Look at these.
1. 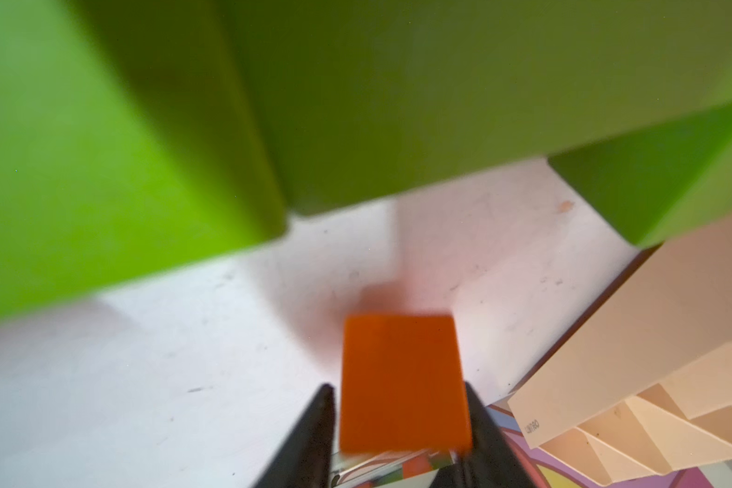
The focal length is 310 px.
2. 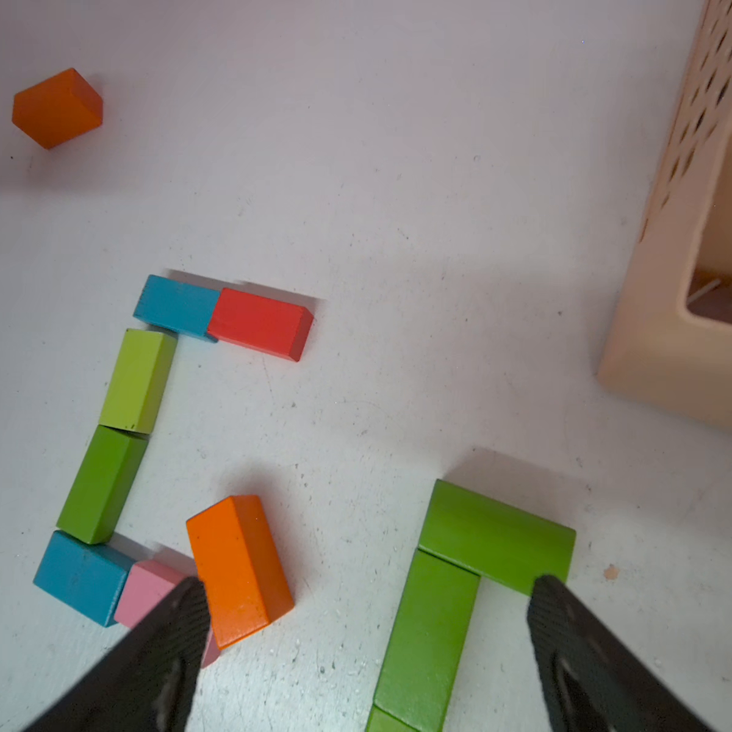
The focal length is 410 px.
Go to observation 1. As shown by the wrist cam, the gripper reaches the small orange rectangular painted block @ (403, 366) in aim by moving up.
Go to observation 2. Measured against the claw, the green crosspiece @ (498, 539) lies right.
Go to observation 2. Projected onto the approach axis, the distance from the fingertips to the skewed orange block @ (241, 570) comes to 2.9 inches.
